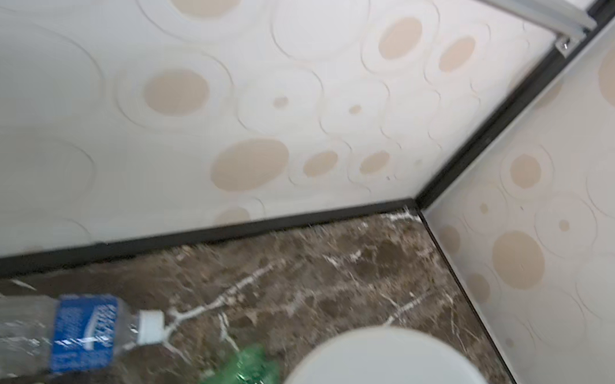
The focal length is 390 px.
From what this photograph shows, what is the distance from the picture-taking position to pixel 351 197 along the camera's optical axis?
720 mm

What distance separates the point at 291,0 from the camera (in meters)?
0.363

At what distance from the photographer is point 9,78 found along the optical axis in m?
0.345

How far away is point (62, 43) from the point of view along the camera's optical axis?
1.099ft

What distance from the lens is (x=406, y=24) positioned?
0.429m

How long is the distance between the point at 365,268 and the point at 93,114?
42.4cm

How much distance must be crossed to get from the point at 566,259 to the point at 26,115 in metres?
0.726

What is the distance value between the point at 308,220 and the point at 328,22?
342 mm

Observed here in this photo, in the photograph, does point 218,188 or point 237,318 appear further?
point 218,188

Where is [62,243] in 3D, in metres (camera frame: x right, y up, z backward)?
(-0.276, -0.056, -0.515)

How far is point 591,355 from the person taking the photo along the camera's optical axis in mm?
572

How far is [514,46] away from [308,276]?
44.9 cm

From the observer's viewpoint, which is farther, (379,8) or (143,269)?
(143,269)

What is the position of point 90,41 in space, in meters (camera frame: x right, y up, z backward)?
(-0.164, 0.111, -0.341)

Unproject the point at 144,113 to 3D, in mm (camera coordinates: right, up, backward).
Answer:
(-153, 72, -416)

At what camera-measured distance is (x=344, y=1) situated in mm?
379

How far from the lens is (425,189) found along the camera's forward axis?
812mm

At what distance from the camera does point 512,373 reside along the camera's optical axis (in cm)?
69.8

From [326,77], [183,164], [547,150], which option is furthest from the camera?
[547,150]

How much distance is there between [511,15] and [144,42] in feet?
1.419

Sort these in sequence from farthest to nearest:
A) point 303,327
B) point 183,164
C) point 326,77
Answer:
1. point 303,327
2. point 183,164
3. point 326,77

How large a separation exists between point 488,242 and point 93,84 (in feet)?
2.193

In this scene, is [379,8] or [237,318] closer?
[379,8]
